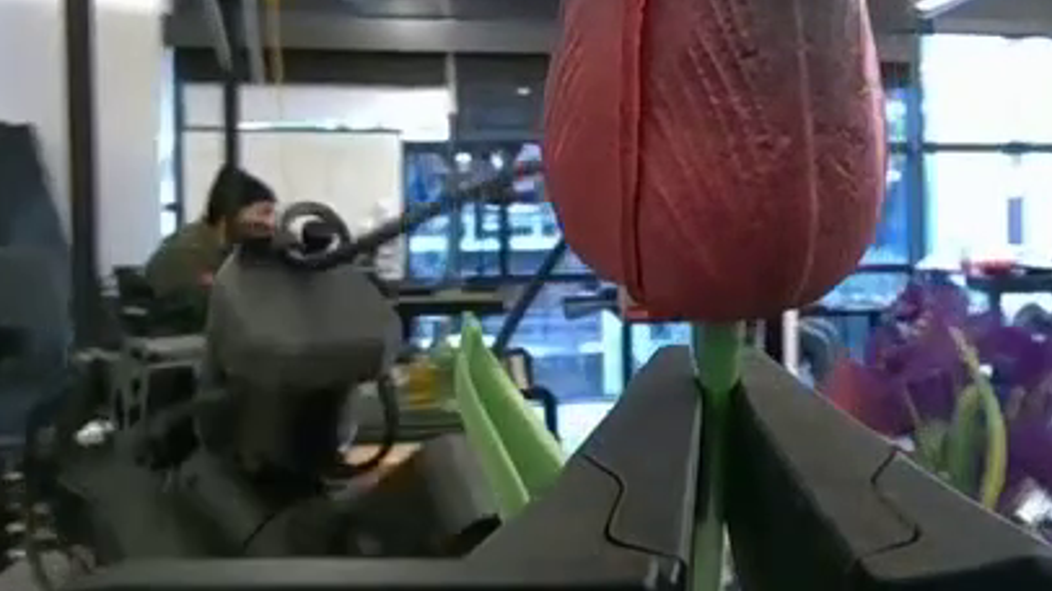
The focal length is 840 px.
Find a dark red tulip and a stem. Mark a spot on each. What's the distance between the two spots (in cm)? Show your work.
Dark red tulip: pixel (713, 97), depth: about 8.3 cm
Stem: pixel (719, 335), depth: about 9.2 cm
Gap across the image: about 2.4 cm
Depth gap = 9.2 - 8.3 = 0.9 cm
Straight-line distance = sqrt(gap across the image^2 + depth gap^2) = sqrt(2.4^2 + 0.9^2) = 2.6 cm
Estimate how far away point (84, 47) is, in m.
1.348
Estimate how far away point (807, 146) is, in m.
0.084
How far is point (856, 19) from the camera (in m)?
0.086
